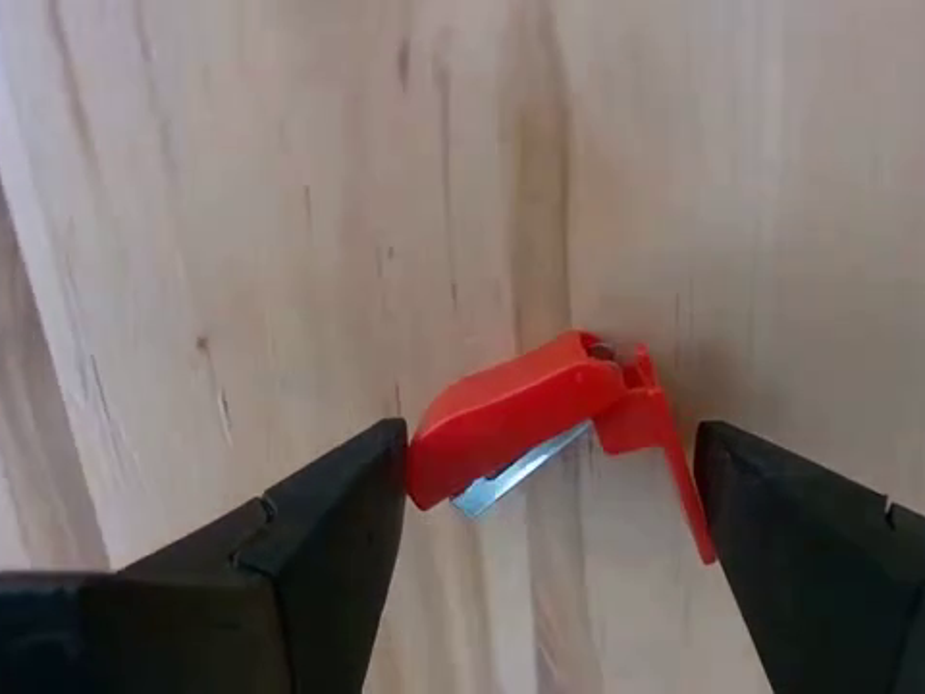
**Question:** camera view, up or down, to get the fingers pointed at the red staple remover at pixel (542, 419)
**Answer:** up

**Question:** Looking at this photo, what's the depth of the red staple remover at pixel (542, 419)? Report lengths in m.
**Answer:** 0.096

